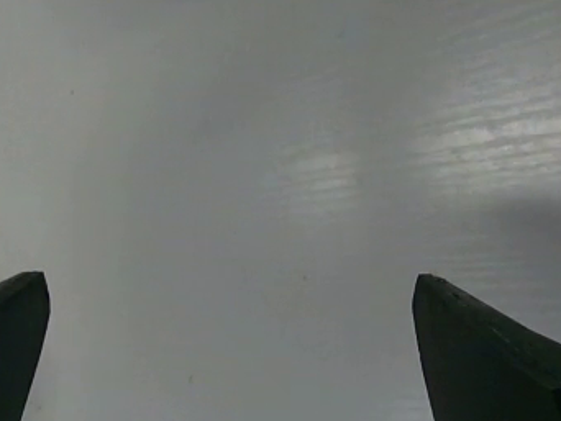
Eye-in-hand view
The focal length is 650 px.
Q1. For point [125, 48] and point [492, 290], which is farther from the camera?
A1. Point [125, 48].

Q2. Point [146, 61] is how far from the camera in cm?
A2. 33.2 cm.

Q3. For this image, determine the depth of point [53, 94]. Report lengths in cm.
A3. 38.6 cm.

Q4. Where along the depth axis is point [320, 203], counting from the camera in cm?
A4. 27.7 cm.

